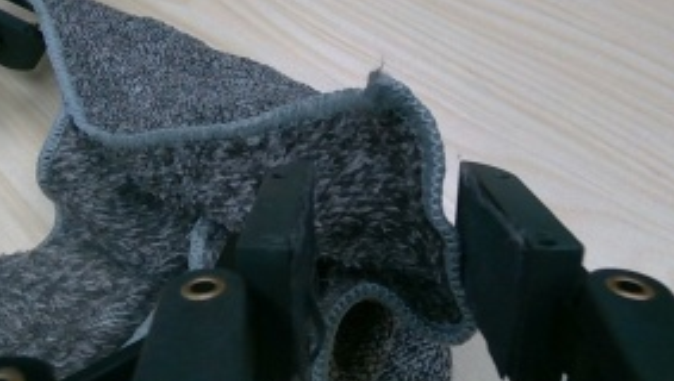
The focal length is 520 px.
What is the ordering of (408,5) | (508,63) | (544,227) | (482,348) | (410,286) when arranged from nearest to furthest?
(544,227) < (410,286) < (482,348) < (508,63) < (408,5)

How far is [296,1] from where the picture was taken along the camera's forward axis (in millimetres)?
296

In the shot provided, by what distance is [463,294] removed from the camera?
0.334 feet

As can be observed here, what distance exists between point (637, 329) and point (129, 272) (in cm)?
17.7

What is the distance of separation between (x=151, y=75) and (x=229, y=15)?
0.08m

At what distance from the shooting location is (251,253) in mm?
73

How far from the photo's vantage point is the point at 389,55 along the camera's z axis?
0.27 meters

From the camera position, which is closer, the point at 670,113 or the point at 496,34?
the point at 670,113

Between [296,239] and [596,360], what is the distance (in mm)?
42

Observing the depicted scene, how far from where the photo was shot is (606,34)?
10.93 inches

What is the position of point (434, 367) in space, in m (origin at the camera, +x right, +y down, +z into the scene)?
(0.032, 0.058, 0.173)

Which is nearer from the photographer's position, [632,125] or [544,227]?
[544,227]

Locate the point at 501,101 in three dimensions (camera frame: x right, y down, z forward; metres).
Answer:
(0.081, -0.044, 0.253)

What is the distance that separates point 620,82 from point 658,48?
0.04 m

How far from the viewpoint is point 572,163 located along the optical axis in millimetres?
232

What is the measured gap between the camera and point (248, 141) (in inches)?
6.44

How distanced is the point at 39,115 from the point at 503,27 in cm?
24.6

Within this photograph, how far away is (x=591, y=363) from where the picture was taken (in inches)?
2.64

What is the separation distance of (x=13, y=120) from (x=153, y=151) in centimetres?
11.5

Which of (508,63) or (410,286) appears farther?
(508,63)

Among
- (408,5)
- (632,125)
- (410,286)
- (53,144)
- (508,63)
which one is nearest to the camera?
(410,286)

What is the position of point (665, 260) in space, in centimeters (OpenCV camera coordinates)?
(13.2, 2.8, 20.6)

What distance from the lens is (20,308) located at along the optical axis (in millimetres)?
184
